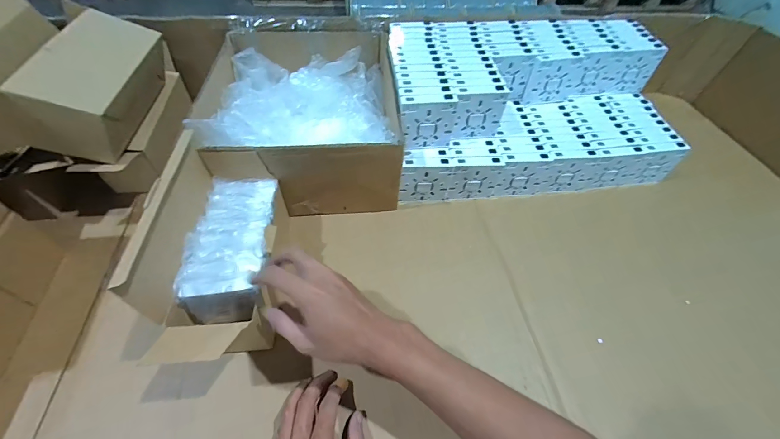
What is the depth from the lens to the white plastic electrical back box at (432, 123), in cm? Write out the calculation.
Opposite edges: (399, 119), (457, 119)
Actual size parallel to the image plane: about 9.3 cm
Size in pixels = 457 - 399 = 58 px
Focal length: about 330 px
Distance = focal length * actual size / size in pixels = 330 * 9.3 / 58 = 52.9 cm
